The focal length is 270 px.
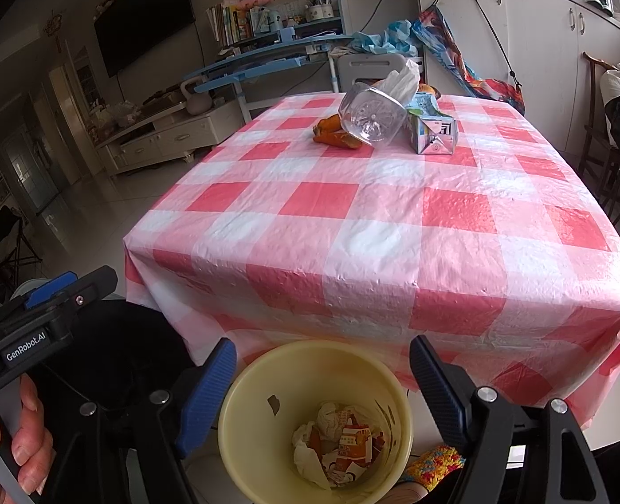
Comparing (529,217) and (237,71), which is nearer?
(529,217)

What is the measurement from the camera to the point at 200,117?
1373 millimetres

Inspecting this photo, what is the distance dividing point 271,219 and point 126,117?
2351mm

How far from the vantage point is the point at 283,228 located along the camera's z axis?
20.1 centimetres

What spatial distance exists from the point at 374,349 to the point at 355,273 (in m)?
0.158

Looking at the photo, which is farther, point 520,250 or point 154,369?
point 154,369

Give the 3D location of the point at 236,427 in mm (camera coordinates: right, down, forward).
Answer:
(-92, 208, 269)

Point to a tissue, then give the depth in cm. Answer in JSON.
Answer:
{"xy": [404, 79], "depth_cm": 28.1}

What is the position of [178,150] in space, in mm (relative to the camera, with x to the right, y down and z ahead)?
(-891, -699, 1608)

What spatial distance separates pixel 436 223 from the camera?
0.175m

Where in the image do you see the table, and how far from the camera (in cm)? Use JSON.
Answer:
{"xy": [367, 239], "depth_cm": 17.6}

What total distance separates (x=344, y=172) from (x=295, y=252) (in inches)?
4.47

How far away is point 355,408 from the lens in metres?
0.417

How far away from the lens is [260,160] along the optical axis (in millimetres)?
312

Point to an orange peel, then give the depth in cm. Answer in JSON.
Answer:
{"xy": [335, 134], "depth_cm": 29.6}

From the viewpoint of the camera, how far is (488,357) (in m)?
0.193

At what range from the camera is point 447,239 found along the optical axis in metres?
0.161

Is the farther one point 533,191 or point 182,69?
point 182,69

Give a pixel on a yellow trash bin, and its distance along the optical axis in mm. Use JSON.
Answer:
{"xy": [251, 461], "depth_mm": 262}

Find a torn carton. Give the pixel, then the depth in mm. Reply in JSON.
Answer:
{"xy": [345, 448], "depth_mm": 373}

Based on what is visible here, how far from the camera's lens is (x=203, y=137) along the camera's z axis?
147.3 centimetres

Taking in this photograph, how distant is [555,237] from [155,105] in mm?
2183

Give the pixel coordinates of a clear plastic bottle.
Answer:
(370, 116)
